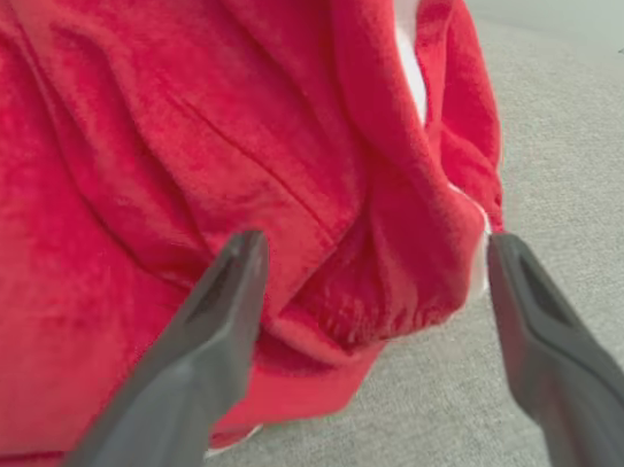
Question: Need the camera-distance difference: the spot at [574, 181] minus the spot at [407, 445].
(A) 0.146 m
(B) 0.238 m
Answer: A

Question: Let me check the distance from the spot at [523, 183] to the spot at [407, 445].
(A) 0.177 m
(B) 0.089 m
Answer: A

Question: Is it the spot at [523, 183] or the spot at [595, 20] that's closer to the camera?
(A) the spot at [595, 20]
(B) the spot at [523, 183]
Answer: B

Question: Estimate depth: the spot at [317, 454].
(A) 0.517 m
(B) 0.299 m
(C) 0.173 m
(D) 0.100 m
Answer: C

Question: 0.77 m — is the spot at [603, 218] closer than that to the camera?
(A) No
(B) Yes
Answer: B

